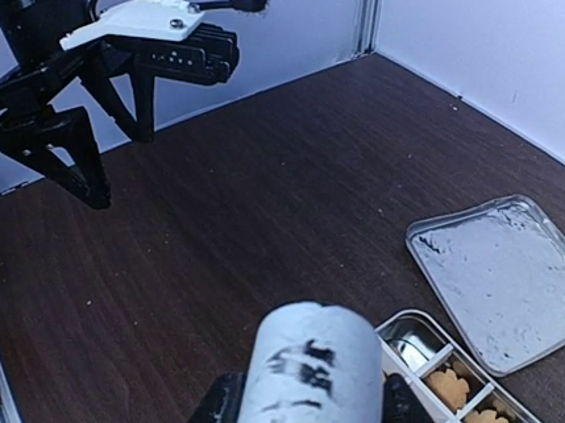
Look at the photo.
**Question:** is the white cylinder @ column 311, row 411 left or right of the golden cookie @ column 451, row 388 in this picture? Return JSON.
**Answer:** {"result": "left"}

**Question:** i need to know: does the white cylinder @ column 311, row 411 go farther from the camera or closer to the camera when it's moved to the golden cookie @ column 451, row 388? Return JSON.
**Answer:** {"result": "farther"}

